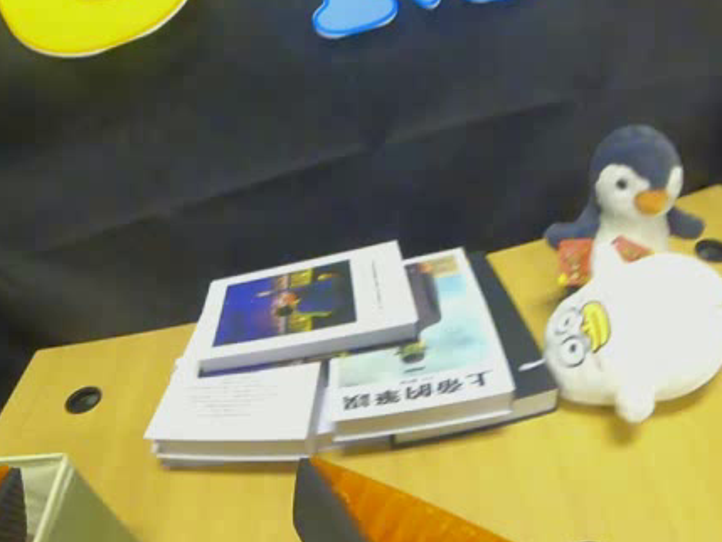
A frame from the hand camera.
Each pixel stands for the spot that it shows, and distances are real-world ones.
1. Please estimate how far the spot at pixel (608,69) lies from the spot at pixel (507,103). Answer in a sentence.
distance from the spot at pixel (608,69) to the spot at pixel (507,103) is roughly 18.2cm
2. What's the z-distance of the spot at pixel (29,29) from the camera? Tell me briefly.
The depth of the spot at pixel (29,29) is 60.5cm.
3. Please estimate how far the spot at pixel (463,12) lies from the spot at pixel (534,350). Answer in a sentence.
The distance of the spot at pixel (463,12) from the spot at pixel (534,350) is about 48.9cm.
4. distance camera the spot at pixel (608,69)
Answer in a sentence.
The photo places the spot at pixel (608,69) at a depth of 70.8cm.
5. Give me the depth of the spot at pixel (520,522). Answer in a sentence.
Along the camera's viewing axis, the spot at pixel (520,522) is 41.0cm out.
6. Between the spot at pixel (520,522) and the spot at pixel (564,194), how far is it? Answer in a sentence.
The real-world distance between the spot at pixel (564,194) and the spot at pixel (520,522) is approximately 56.6cm.
